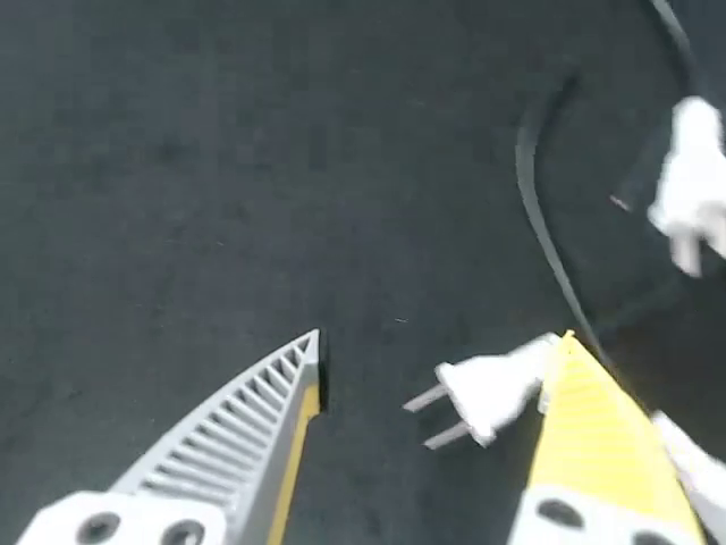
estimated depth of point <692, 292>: 16.1cm
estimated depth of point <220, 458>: 9.0cm
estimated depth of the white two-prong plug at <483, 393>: 15.4cm
